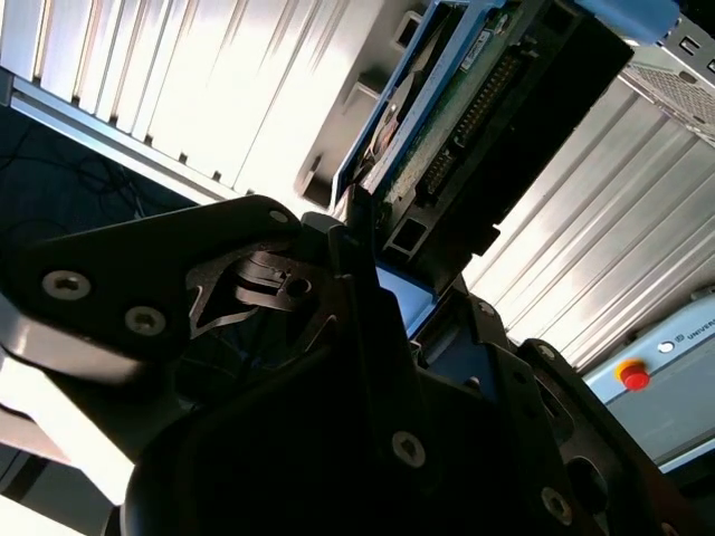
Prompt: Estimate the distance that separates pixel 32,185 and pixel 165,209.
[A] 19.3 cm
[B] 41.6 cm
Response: [B]

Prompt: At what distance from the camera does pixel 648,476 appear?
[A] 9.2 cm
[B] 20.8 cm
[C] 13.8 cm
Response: [A]

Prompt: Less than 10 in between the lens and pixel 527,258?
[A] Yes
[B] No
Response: [B]

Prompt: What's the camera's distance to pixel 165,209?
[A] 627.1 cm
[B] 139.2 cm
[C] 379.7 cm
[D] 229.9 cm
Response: [B]

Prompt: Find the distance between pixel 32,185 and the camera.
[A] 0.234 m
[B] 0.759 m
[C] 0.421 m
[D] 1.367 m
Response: [D]

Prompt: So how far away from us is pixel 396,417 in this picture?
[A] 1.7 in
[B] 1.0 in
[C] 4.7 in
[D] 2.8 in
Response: [D]

